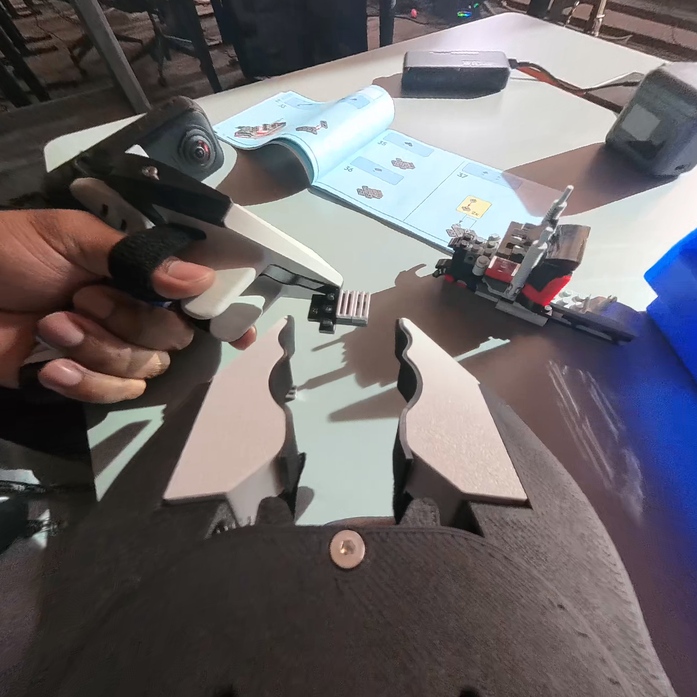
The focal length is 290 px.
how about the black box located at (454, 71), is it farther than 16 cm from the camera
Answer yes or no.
yes

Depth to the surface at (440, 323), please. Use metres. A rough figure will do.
0.20 m

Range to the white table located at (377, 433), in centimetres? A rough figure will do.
17 cm

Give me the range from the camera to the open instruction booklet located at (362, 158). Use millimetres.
301 mm

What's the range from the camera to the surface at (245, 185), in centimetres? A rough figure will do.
29 cm

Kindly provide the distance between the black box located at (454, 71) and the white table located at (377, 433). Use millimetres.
448 mm

